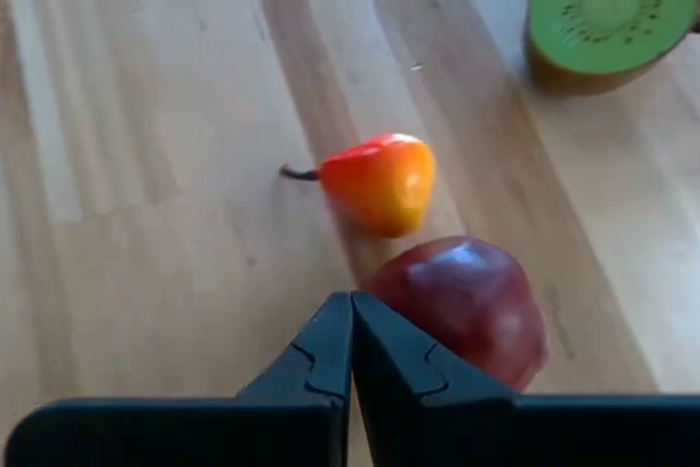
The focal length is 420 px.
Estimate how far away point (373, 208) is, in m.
0.129
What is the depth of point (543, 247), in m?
0.149
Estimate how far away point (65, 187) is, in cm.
13.4
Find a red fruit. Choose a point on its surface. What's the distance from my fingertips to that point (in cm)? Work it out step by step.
Where the fingertips would meet: at (356, 305), depth ≈ 10.9 cm
Red fruit: at (462, 305), depth ≈ 10.8 cm
Forward = object depth - fingertip depth = 10.8 - 10.9 = -0.1 cm
Right of the fingertips ≈ 2.7 cm
Down from the fingertips ≈ 0.0 cm
Straight-line distance = sqrt(forward^2 + right^2 + down^2) = sqrt((-0.1)^2 + 2.7^2 + 0.0^2) = 2.7 cm
